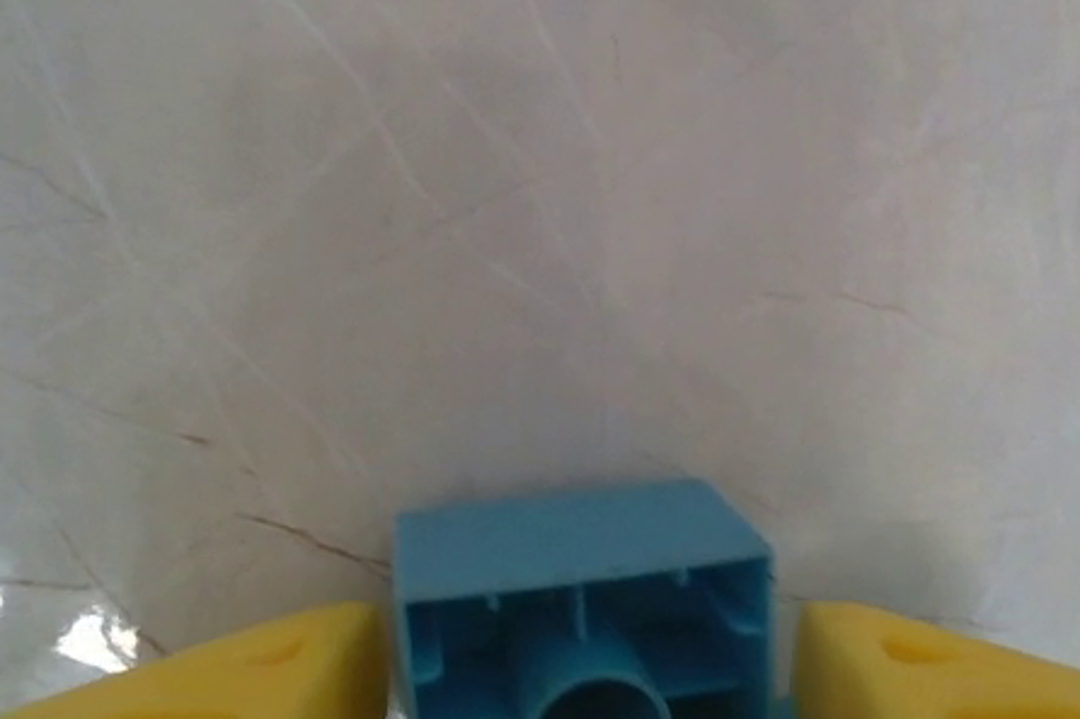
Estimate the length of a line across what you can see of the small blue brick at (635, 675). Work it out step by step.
True size ≈ 3.3 cm
Edges: (404, 678), (772, 674)
Size in pixels = √((772 − 404)² + (678 − 674)²) = 368 px
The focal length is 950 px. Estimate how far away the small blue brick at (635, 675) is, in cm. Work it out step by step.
Distance from the camera = focal length × true size ÷ size in pixels = 950 × 3.3 ÷ 368 = 8.5 cm
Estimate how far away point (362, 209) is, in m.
0.09
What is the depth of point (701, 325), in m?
0.10
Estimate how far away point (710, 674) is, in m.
0.09
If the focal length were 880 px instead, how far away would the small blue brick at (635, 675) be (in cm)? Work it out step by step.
Distance from the camera = focal length × true size ÷ size in pixels = 880 × 3.3 ÷ 368 = 7.9 cm
